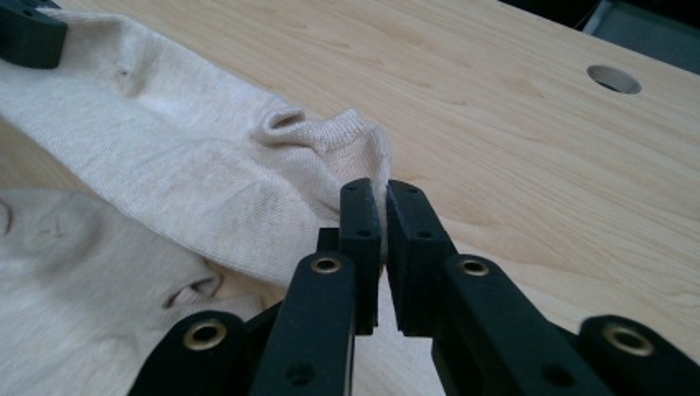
Give an estimate of the distance between pixel (344, 81) and the held sock seen at (165, 174).
Options: 11 cm | 4 cm | 6 cm | 20 cm
20 cm
What's the depth of pixel (420, 103) in this frame?
Options: 14 cm | 28 cm | 54 cm
28 cm
What is the true 3D distance from pixel (420, 103) to pixel (509, 113)?
Options: 7 cm | 4 cm | 3 cm
7 cm
what depth is pixel (344, 81) at
Options: 66 cm | 43 cm | 28 cm | 101 cm
28 cm
Distance from pixel (568, 164) to pixel (656, 259)?
Options: 3 cm | 5 cm | 2 cm | 8 cm
8 cm
Report the depth value at the held sock seen at (165, 174).
Options: 7 cm | 29 cm | 18 cm | 12 cm
12 cm
Which of pixel (509, 113) and pixel (446, 150) is at the greater distance from the camera?
Options: pixel (446, 150) | pixel (509, 113)
pixel (509, 113)
Where along the depth axis is pixel (568, 164), counting from the camera?
Options: 50 cm | 206 cm | 25 cm | 102 cm
25 cm
